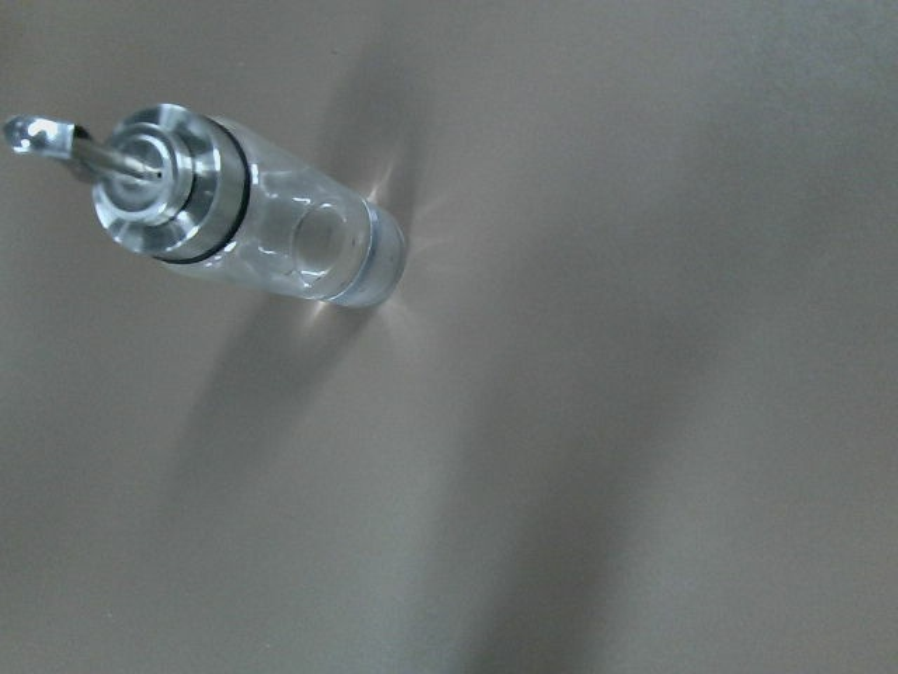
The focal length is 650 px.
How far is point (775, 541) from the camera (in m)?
0.314
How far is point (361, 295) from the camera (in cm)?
34.5
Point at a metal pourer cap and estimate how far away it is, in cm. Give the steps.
Location: (170, 179)
Edge pixels: (95, 206), (182, 108)
Apparent size = √((182 − 95)² + (206 − 108)²) = 131 px
Actual size ≈ 4.4 cm
Depth = focal length × actual size ÷ apparent size = 650 × 4.4 ÷ 131 = 21.8 cm
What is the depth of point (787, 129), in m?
0.316
